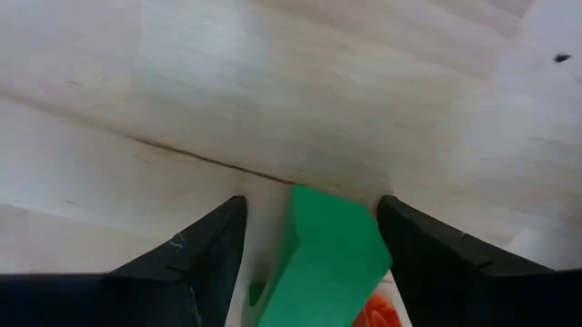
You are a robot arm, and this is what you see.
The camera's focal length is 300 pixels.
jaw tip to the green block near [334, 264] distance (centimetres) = 3
